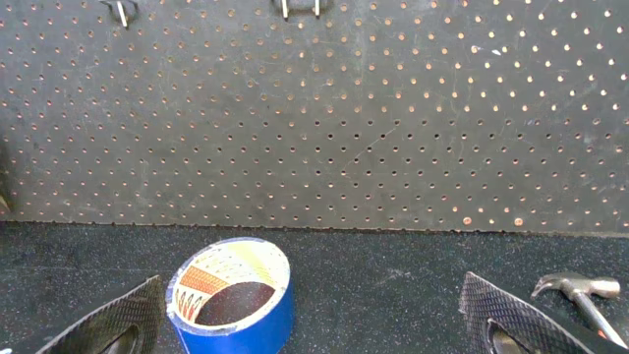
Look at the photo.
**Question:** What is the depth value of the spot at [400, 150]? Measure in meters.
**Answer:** 0.318 m

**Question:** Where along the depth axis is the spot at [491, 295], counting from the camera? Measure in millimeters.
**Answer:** 82 mm

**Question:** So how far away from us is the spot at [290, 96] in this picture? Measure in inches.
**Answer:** 12.3 in

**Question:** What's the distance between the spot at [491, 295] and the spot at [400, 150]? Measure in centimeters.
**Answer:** 24.7 cm

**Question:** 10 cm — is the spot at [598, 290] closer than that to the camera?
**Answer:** no

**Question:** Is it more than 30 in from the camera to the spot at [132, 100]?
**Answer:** no

